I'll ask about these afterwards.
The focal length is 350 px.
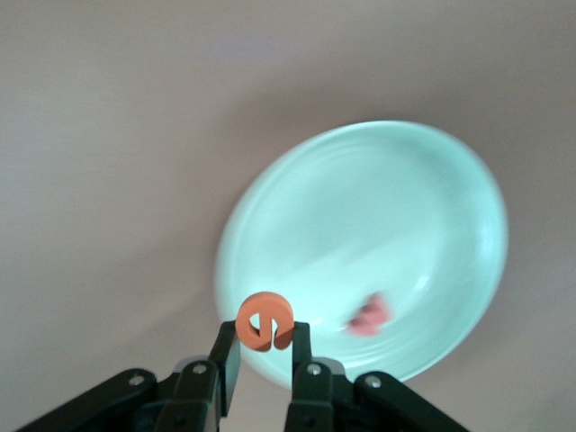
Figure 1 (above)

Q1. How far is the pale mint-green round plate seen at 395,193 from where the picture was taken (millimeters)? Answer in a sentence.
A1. The pale mint-green round plate seen at 395,193 sits 241 mm from the camera.

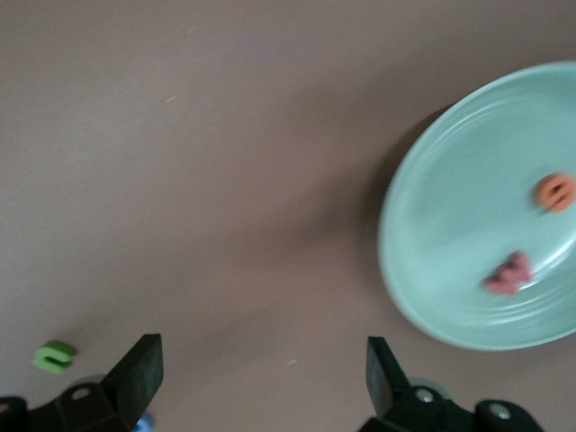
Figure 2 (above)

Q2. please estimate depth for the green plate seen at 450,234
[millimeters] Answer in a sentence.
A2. The green plate seen at 450,234 lies at roughly 250 mm from the camera.

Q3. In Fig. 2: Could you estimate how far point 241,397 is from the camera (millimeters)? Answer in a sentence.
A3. Point 241,397 is at a depth of 303 mm.

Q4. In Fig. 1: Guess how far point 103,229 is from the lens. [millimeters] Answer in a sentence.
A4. The z-distance from the camera to point 103,229 is 217 mm.

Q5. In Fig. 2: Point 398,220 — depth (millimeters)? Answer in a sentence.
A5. Measured from the camera, point 398,220 is 239 mm away.

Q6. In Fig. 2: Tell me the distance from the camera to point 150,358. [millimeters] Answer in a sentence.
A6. From the look of it, point 150,358 is 137 mm from the camera.

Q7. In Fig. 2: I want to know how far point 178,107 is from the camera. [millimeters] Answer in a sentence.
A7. Point 178,107 sits 224 mm from the camera.

